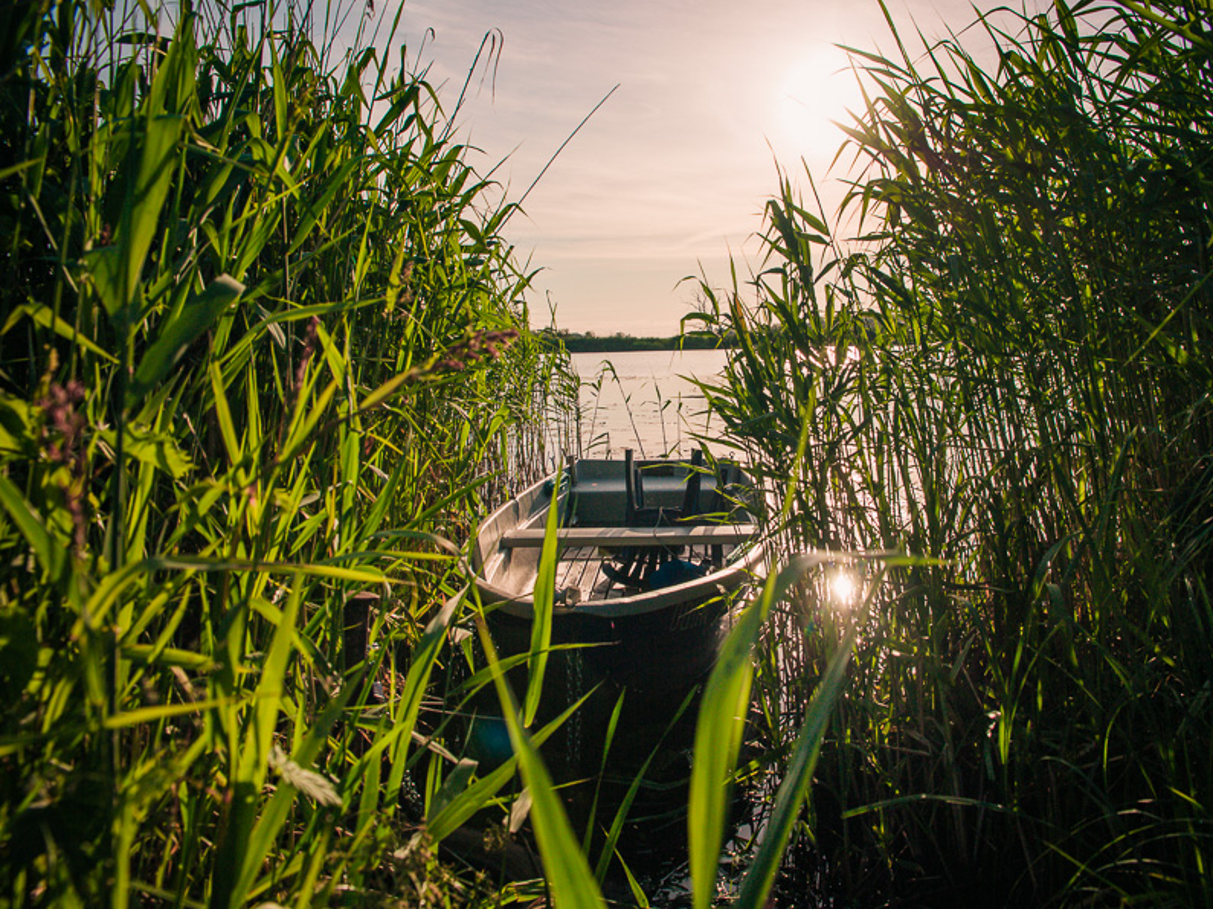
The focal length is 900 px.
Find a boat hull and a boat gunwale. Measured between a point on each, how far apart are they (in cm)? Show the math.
Boat hull: at (611, 612), depth ~ 423.1 cm
Boat gunwale: at (603, 606), depth ~ 424.5 cm
Gap across the image ~ 4.6 cm
Depth gap = 424.5 - 423.1 = 1.4 cm
Total distance = sqrt(gap across the image**2 + depth gap**2) = sqrt(4.6**2 + 1.4**2) = 4.8 cm
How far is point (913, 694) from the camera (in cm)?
354.4
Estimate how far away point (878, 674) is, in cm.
351.8
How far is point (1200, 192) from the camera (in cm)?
294.9
